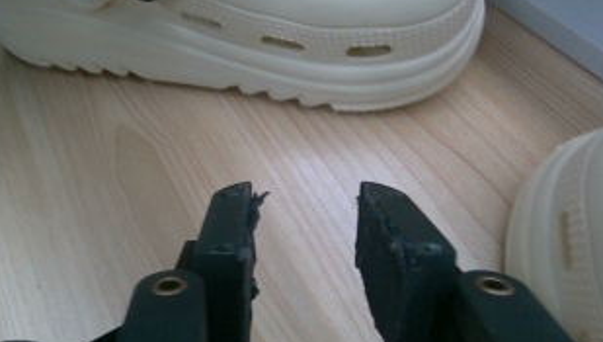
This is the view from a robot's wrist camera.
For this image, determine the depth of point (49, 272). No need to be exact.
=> 18 cm
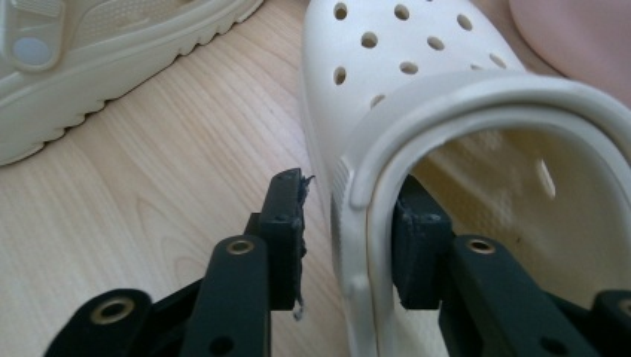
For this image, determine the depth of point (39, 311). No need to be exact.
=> 17 cm
